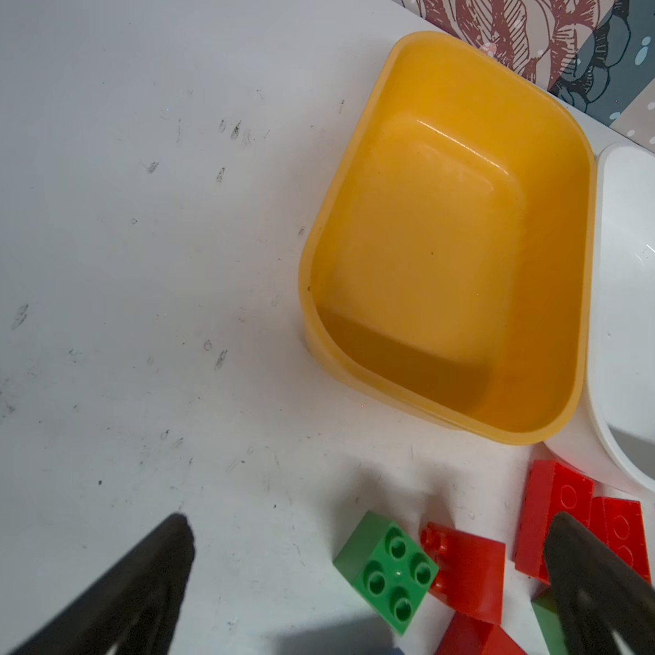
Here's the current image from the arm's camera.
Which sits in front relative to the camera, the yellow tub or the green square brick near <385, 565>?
green square brick

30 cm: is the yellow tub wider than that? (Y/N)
N

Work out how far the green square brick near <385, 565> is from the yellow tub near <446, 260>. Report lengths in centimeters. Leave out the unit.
19

